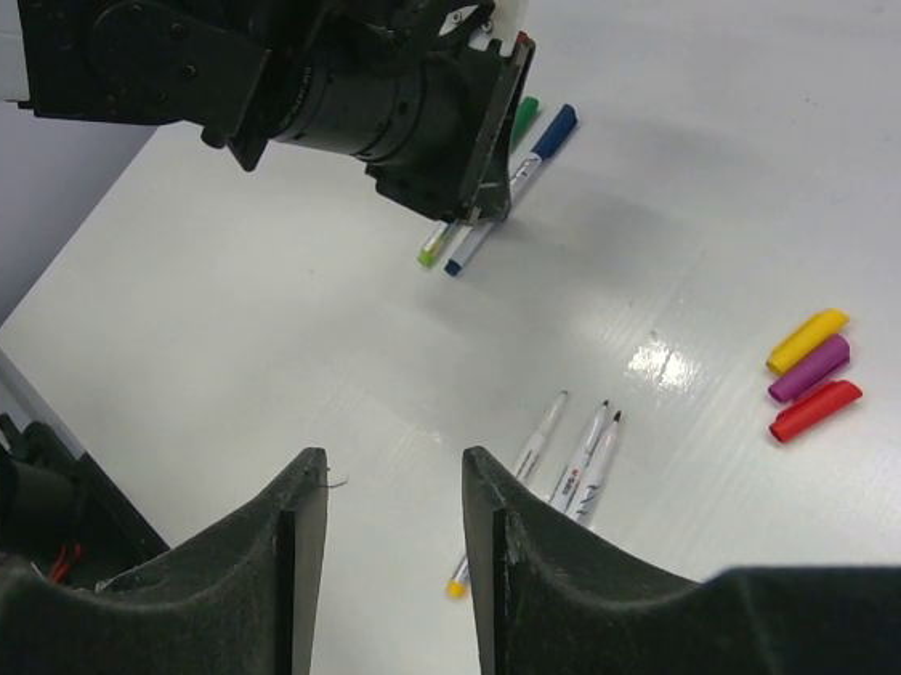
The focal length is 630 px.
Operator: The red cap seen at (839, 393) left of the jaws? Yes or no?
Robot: no
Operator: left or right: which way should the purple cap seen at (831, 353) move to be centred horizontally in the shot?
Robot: left
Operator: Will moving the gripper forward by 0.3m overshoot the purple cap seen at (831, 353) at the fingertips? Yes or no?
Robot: yes
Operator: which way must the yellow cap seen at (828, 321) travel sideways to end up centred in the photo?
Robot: left
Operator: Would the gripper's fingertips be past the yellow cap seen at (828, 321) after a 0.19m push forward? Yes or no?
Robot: yes
